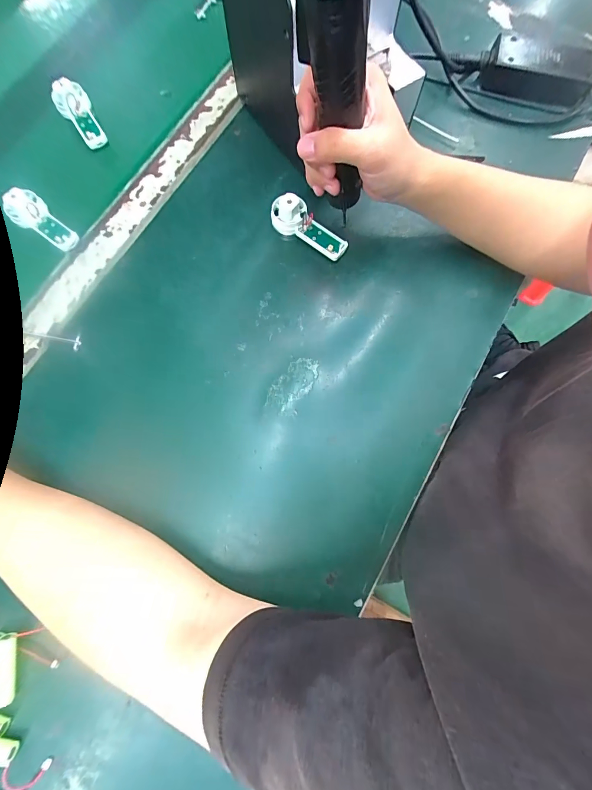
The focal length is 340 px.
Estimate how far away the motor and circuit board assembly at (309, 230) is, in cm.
36.7
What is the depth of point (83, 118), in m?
0.40
